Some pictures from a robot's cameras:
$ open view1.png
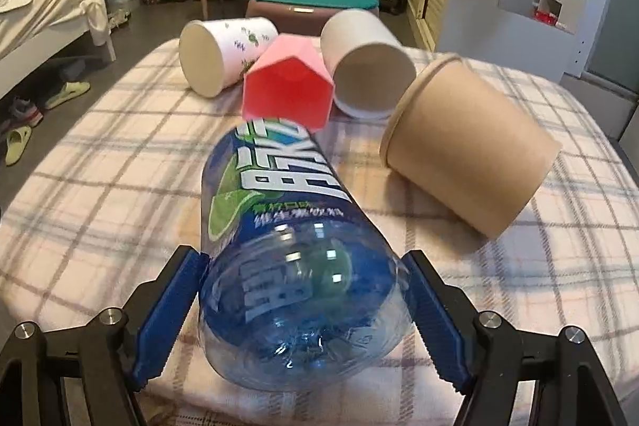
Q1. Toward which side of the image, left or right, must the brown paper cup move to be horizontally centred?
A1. left

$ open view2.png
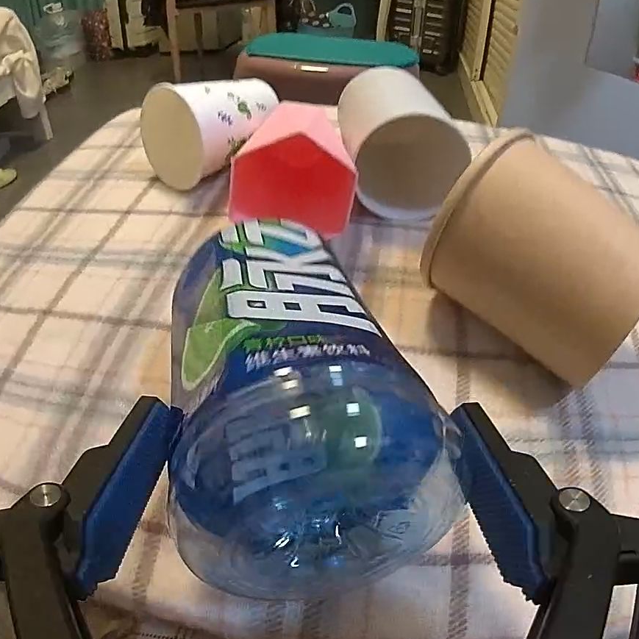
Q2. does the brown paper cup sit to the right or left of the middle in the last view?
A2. right

